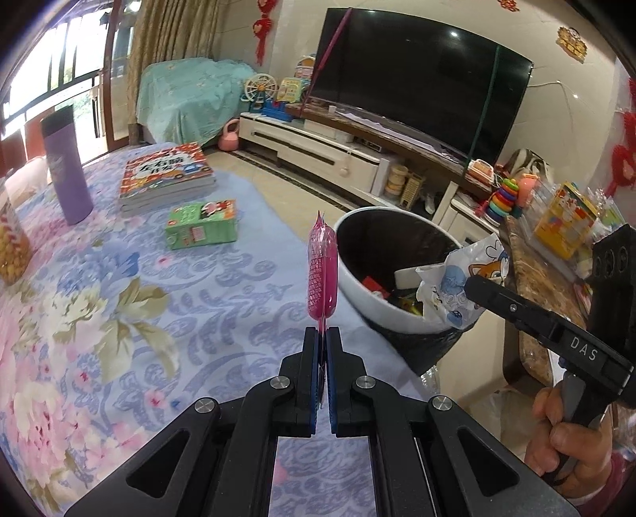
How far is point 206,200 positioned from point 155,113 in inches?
69.94

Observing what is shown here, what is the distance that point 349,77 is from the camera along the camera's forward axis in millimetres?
1066

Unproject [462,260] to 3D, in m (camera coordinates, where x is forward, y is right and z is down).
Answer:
(0.142, 0.092, -0.009)

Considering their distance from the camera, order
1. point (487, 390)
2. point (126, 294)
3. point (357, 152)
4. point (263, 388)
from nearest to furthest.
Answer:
point (263, 388)
point (126, 294)
point (487, 390)
point (357, 152)

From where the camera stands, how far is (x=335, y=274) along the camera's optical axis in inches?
4.53

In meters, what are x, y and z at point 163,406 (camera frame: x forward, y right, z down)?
(0.139, -0.120, 0.100)

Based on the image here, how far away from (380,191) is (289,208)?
0.473 meters

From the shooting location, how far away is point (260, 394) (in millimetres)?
69

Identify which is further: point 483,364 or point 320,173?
point 320,173

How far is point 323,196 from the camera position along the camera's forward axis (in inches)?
52.05

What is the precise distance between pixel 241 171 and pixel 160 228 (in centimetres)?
130.4

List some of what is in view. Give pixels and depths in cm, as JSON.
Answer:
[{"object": "counter", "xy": [159, 298], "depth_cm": 19.9}]

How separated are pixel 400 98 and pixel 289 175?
2.630 feet

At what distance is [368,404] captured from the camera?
0.069 metres

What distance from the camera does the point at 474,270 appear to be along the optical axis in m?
0.138

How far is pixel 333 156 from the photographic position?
47.60 inches

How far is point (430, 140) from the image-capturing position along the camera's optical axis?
105.0cm

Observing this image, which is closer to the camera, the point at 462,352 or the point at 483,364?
the point at 483,364
